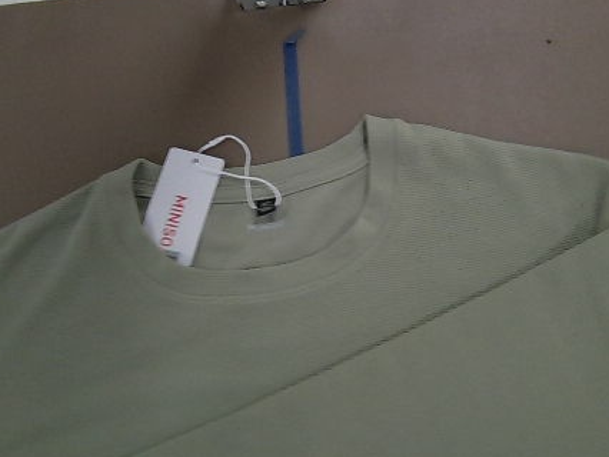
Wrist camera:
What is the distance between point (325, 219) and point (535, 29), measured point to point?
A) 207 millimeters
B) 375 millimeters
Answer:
A
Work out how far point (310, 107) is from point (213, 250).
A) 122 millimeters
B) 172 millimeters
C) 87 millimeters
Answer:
A
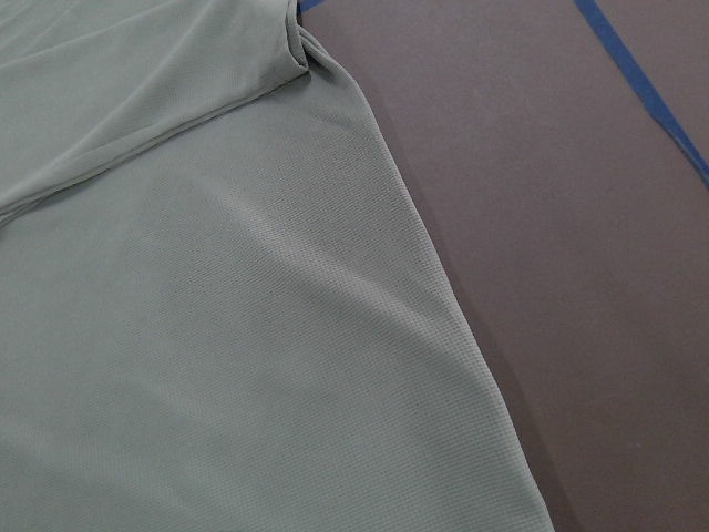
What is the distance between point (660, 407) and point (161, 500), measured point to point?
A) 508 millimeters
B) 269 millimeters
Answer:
B
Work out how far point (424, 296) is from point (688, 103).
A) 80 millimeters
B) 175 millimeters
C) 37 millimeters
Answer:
B
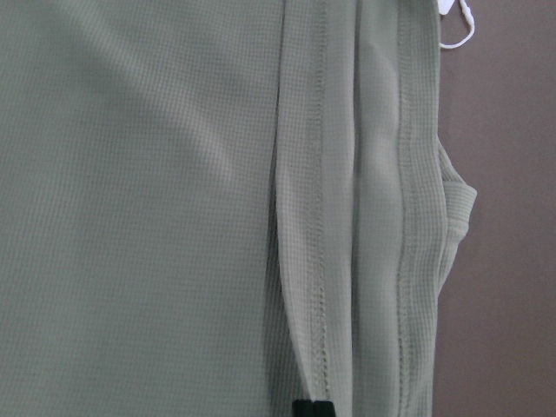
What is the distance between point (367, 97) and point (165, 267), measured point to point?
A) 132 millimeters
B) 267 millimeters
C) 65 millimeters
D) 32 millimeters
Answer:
A
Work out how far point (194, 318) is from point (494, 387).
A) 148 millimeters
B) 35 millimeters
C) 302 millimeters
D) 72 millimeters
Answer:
A
